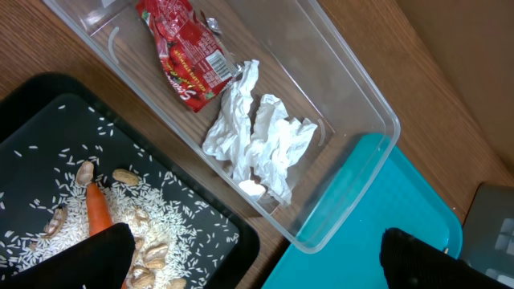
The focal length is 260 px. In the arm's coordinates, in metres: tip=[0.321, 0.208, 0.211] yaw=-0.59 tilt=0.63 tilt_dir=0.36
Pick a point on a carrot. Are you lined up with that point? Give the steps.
Carrot: at (99, 216)
Going straight down, the gripper lands at: (181, 182)
Error right in the picture ≈ -0.078 m
Error up in the picture ≈ -0.028 m
Picture right, in the arm's axes = (cos(yaw), sin(yaw)) = (cos(-0.59), sin(-0.59)) = (0.831, -0.556)
Picture up, in the arm's axes = (-sin(yaw), cos(yaw)) = (0.556, 0.831)
Move = error right × picture right + error up × picture up = -0.078 × (0.831, -0.556) + (-0.028) × (0.556, 0.831) = (-0.080, 0.020) m
Target = tip + move = (0.321, 0.208) + (-0.080, 0.020) = (0.241, 0.228) m
Length of the move = √((-0.080)² + 0.020²) = 0.082 m
Lined up (within 0.02 m)? 0.082 ≥ 0.02, so no
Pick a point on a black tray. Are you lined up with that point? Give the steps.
Black tray: at (52, 89)
Going straight down, the gripper lands at: (181, 182)
Error right in the picture ≈ -0.123 m
Error up in the picture ≈ 0.092 m
Picture right, in the arm's axes = (cos(yaw), sin(yaw)) = (cos(-0.59), sin(-0.59)) = (0.831, -0.556)
Picture up, in the arm's axes = (-sin(yaw), cos(yaw)) = (0.556, 0.831)
Move = error right × picture right + error up × picture up = -0.123 × (0.831, -0.556) + 0.092 × (0.556, 0.831) = (-0.051, 0.145) m
Target = tip + move = (0.321, 0.208) + (-0.051, 0.145) = (0.270, 0.353) m
Length of the move = √((-0.051)² + 0.145²) = 0.154 m
Lined up (within 0.02 m)? 0.154 ≥ 0.02, so no
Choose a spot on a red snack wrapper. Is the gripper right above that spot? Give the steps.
Red snack wrapper: at (198, 71)
Going straight down, the gripper lands at: (181, 182)
Error right in the picture ≈ 0.012 m
Error up in the picture ≈ 0.120 m
Picture right, in the arm's axes = (cos(yaw), sin(yaw)) = (cos(-0.59), sin(-0.59)) = (0.831, -0.556)
Picture up, in the arm's axes = (-sin(yaw), cos(yaw)) = (0.556, 0.831)
Move = error right × picture right + error up × picture up = 0.012 × (0.831, -0.556) + 0.120 × (0.556, 0.831) = (0.077, 0.093) m
Target = tip + move = (0.321, 0.208) + (0.077, 0.093) = (0.398, 0.301) m
Length of the move = √(0.077² + 0.093²) = 0.121 m
Lined up (within 0.02 m)? 0.121 ≥ 0.02, so no
